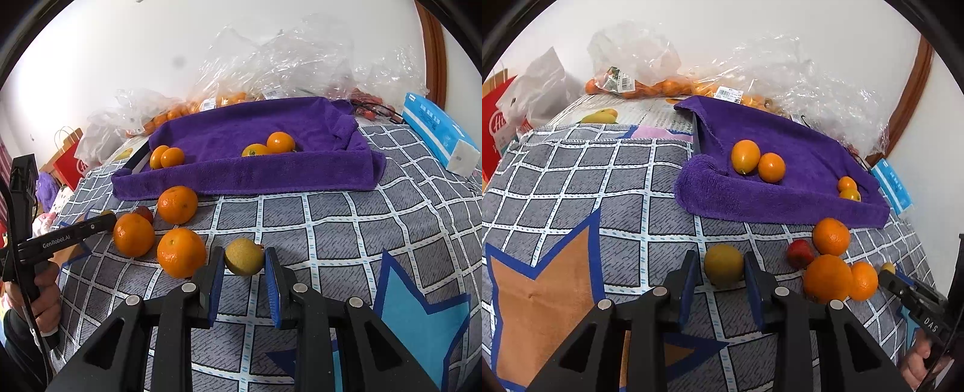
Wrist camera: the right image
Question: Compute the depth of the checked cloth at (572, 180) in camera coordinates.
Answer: 132mm.

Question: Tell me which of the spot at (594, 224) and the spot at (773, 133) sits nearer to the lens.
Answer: The spot at (594, 224).

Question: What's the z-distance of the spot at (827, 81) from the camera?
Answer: 288mm.

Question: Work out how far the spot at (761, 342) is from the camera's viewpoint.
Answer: 94mm.

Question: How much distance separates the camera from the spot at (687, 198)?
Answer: 138mm.

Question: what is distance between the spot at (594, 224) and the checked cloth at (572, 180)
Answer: 63mm.

